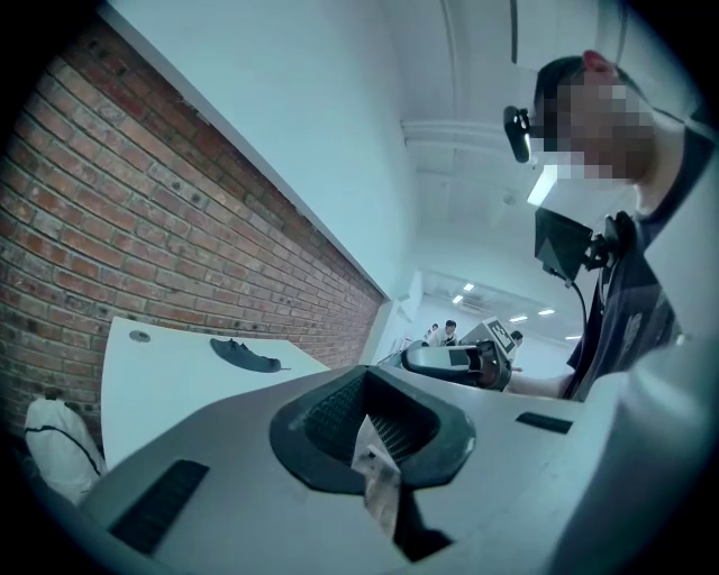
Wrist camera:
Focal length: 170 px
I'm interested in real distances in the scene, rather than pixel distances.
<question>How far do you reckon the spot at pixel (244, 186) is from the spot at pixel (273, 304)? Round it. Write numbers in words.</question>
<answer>fifty-nine centimetres</answer>
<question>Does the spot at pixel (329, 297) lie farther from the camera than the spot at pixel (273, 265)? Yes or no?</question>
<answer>yes</answer>
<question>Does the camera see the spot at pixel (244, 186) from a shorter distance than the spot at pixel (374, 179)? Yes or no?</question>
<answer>yes</answer>
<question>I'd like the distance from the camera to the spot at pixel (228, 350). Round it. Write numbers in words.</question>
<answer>forty-six centimetres</answer>
